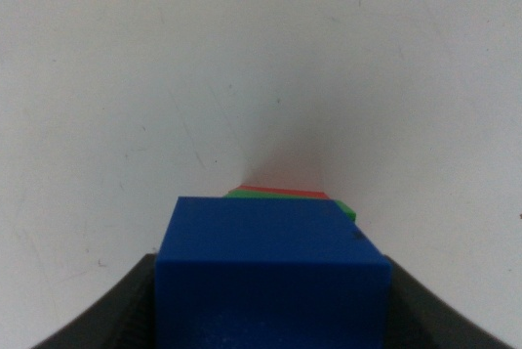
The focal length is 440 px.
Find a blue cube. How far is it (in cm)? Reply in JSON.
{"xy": [272, 274], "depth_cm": 11.3}
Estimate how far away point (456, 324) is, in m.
0.083
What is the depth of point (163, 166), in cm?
25.8
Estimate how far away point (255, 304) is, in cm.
11.2
